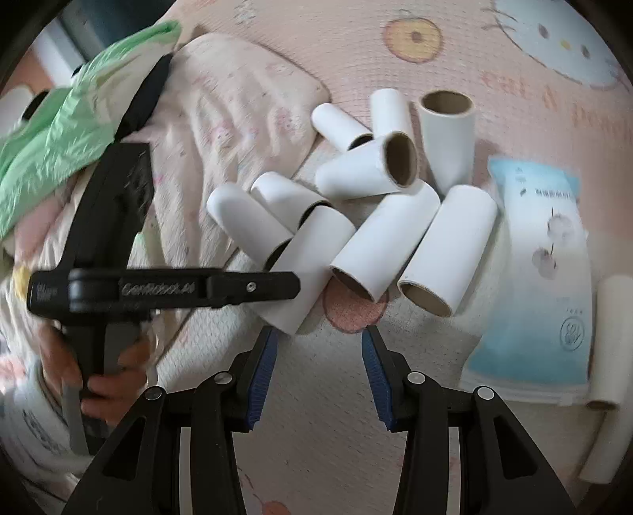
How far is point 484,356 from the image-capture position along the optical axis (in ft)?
0.389

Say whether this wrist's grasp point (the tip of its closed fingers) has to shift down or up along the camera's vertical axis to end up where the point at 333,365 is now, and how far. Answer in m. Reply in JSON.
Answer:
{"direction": "down", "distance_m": 0.037}

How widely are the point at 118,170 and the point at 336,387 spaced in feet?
0.658

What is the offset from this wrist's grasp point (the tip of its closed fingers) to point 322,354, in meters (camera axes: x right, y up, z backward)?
(0.003, -0.031, -0.050)

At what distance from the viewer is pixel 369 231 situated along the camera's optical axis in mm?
175

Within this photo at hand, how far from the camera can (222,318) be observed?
231 mm

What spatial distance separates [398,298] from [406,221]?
0.192ft

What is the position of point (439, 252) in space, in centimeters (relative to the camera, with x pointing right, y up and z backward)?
(8.1, 1.0, -14.8)

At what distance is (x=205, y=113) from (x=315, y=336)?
294mm

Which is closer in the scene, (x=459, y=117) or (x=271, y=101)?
(x=459, y=117)

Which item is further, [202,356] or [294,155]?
[294,155]

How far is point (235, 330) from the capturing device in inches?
8.63

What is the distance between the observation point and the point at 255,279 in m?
0.139

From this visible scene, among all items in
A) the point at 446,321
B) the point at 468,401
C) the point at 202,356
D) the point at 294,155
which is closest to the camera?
the point at 468,401

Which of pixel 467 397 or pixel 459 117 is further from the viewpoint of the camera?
pixel 459 117

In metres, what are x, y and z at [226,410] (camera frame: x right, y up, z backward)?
(-0.031, -0.048, -0.067)

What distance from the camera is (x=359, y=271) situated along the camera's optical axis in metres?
0.163

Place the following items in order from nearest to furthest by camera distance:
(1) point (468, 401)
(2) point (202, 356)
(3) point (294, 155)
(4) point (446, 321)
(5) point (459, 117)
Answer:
(1) point (468, 401), (5) point (459, 117), (4) point (446, 321), (2) point (202, 356), (3) point (294, 155)

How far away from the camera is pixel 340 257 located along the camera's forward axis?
17.7 centimetres

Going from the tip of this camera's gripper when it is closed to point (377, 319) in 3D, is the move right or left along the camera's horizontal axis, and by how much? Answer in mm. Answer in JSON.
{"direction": "right", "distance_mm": 44}

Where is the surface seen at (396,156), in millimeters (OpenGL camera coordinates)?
(63, 89, -173)

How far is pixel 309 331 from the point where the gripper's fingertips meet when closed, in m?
0.066

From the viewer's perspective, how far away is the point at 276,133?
0.876 feet

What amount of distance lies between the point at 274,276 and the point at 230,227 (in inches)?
3.79

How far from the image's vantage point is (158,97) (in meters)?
0.238

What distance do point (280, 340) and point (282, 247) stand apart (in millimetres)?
79

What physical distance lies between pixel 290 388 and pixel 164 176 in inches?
10.24
